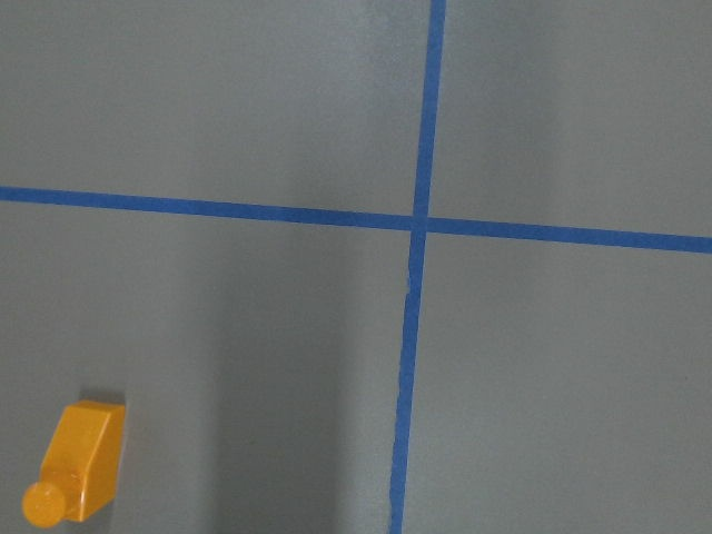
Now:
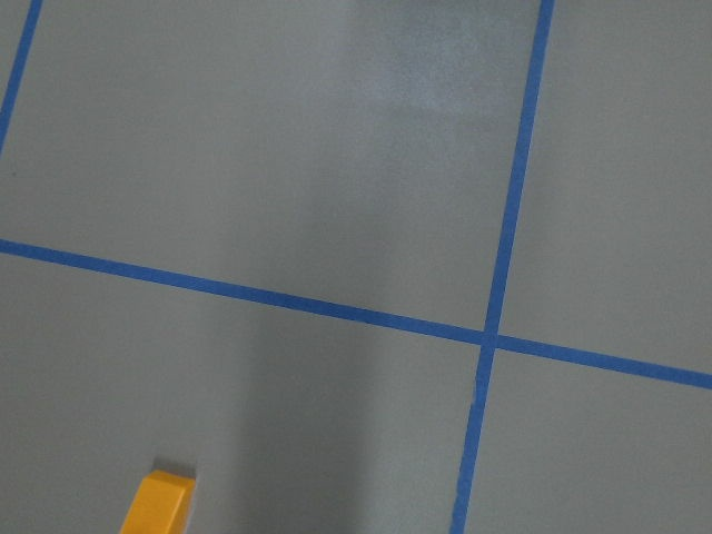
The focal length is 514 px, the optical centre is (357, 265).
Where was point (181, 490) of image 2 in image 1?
[108, 414]
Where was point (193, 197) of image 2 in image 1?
[87, 108]
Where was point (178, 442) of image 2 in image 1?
[103, 368]
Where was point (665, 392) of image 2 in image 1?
[612, 258]
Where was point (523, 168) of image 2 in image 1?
[440, 34]
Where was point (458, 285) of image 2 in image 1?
[382, 169]
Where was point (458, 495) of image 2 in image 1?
[401, 390]
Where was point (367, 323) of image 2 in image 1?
[288, 221]
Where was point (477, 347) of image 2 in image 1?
[408, 233]
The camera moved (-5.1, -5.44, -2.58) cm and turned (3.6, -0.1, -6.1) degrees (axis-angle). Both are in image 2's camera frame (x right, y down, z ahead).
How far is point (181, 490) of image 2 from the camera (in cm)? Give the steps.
Match in image 1: (108, 414)
Lens distortion: small
Corrected for the turn = (108, 414) rotated by (-3.6, 0.1, 6.1) degrees = (88, 421)
Parallax in x = 88 − 181 = -93 px
Pixels from centre = 88 − 357 = -269 px
Depth = (focal length × move right − pixels from centre × move ahead) ÷ parallax = (514 × (-5.1) − (-269) × (-2.58)) ÷ (-93) = (-2621.4 − 694.02) ÷ (-93) = -3315.42 ÷ (-93) = 35.6 cm
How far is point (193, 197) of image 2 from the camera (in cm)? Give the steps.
Match in image 1: (87, 108)
Lens distortion: small
Corrected for the turn = (87, 108) rotated by (-3.6, 0.1, 6.1) degrees = (109, 116)
Parallax in x = 109 − 193 = -84 px
Pixels from centre = 109 − 357 = -248 px
Depth = (focal length × move right − pixels from centre × move ahead) ÷ parallax = (514 × (-5.1) − (-248) × (-2.58)) ÷ (-84) = (-2621.4 − 639.84) ÷ (-84) = -3261.24 ÷ (-84) = 38.8 cm
